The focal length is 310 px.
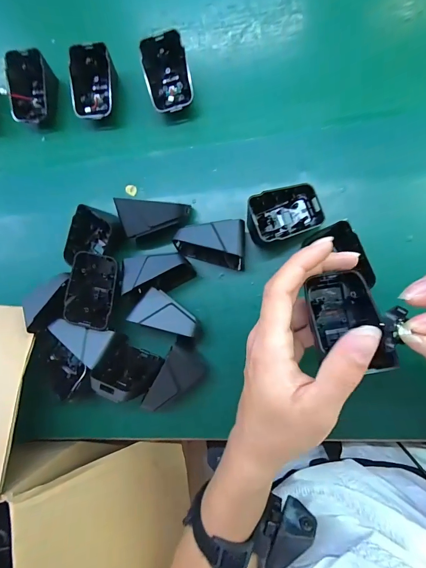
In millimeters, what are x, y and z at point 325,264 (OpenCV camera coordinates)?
(77, -14, 214)

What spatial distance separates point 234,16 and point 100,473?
499 millimetres

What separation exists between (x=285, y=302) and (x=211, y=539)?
20.7cm

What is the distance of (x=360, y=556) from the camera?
0.812 feet

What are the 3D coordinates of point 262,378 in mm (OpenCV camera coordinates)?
(31, 59, 193)

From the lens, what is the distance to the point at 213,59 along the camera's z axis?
33.7 centimetres

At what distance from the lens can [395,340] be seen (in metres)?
0.175

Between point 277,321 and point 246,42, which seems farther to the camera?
point 246,42

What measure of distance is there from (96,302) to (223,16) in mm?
339

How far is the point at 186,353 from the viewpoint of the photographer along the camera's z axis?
284 millimetres

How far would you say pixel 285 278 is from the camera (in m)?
0.189

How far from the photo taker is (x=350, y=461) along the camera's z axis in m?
0.329

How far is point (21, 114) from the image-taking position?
35.2cm

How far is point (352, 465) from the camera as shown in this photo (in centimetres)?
32.5

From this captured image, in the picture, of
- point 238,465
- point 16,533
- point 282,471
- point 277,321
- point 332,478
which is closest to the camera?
point 277,321

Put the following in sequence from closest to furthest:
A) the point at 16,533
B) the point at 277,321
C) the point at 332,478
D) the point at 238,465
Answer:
the point at 277,321 < the point at 238,465 < the point at 16,533 < the point at 332,478

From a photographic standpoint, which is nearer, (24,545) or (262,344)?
(262,344)

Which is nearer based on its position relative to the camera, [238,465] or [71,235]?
[238,465]

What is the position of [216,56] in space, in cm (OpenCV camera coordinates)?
(0.4, -24.7, 33.6)

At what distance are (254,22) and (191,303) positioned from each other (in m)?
0.308

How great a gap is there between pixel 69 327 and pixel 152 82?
0.877 ft

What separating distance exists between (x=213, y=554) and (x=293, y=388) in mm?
173

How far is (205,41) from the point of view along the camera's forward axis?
34.1 centimetres
